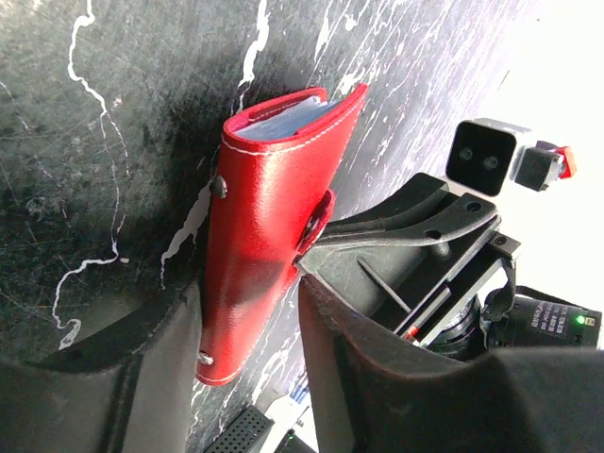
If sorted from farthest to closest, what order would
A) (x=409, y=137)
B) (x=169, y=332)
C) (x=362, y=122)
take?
(x=409, y=137)
(x=362, y=122)
(x=169, y=332)

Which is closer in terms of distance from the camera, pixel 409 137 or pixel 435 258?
pixel 435 258

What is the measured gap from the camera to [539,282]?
0.765 m

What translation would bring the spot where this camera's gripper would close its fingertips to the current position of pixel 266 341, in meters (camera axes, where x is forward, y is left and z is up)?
(0.143, 0.006, -0.063)

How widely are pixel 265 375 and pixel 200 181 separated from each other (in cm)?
25.7

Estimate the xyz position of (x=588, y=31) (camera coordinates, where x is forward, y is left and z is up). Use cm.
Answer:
(70.4, -45.4, 31.1)

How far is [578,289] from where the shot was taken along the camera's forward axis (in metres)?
0.745

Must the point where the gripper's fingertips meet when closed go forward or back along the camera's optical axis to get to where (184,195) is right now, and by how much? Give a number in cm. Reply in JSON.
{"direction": "back", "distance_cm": 2.5}

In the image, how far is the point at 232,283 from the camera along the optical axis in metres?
0.134

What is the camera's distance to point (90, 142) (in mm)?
84

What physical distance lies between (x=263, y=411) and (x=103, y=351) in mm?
387

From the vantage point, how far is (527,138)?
0.261 meters

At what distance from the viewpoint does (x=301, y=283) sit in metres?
0.131

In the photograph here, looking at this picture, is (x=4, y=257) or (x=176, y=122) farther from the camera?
(x=176, y=122)

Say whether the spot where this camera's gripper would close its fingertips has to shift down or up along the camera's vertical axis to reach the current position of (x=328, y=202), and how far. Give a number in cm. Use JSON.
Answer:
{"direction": "up", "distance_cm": 2.8}

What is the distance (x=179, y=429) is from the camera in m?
0.099

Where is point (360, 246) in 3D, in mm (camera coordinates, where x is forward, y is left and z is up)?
(204, -28, -10)

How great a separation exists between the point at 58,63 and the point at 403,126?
272 mm

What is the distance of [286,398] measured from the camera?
466 millimetres

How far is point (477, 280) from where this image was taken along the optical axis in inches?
9.47

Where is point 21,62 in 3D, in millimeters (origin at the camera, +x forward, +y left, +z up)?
(65, 48, 28)

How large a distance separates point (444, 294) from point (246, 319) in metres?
0.132

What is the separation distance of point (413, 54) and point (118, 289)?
213mm

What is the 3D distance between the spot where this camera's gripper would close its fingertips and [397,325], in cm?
10.7

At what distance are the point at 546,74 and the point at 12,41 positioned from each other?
862 millimetres

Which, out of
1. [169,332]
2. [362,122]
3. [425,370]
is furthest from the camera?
[362,122]

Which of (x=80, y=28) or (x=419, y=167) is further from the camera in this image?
(x=419, y=167)
